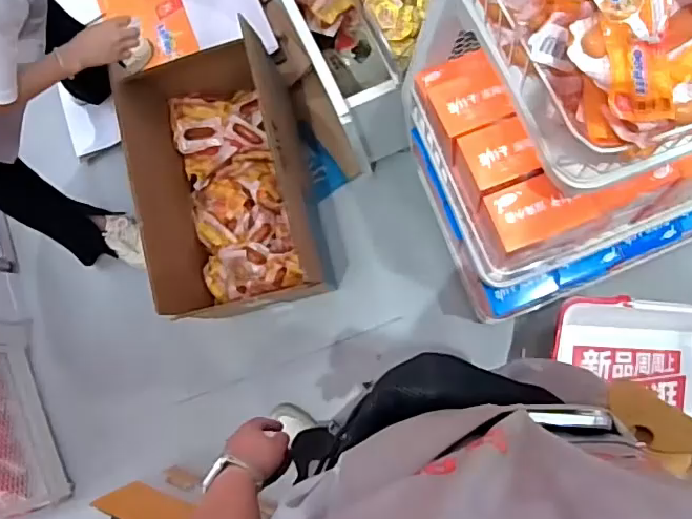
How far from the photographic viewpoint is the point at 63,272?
61.45 inches

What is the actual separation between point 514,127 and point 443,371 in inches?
14.10

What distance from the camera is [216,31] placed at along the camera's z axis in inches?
61.52

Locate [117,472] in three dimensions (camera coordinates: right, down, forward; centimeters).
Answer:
(-56.4, 53.3, 148.4)

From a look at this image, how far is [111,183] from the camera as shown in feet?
5.279

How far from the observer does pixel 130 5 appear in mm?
1590

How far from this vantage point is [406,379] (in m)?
0.561

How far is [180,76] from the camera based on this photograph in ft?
4.910

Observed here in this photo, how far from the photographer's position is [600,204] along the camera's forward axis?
0.741m

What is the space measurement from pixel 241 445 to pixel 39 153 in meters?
1.120

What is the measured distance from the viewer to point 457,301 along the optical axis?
1.469 metres

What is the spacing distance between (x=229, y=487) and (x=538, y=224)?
17.69 inches

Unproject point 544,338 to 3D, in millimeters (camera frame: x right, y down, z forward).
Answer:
(455, 174, 1418)

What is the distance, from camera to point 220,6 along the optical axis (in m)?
1.551

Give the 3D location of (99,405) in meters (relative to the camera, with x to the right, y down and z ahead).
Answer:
(-0.614, 0.364, 1.515)
